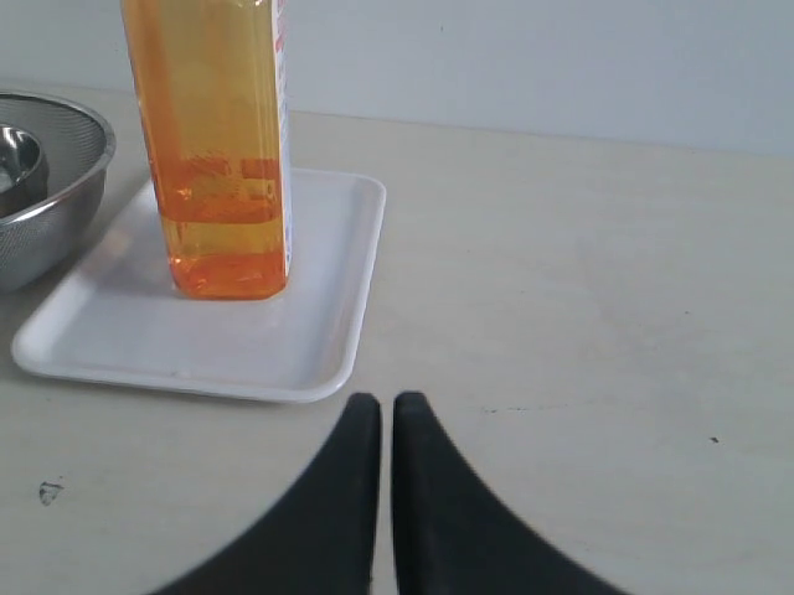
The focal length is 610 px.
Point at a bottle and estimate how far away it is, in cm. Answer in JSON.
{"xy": [205, 56], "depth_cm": 30.0}
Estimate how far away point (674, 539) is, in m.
0.275
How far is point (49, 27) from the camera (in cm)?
63.7
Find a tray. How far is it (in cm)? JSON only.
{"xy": [117, 325], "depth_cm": 37.1}
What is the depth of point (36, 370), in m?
0.333
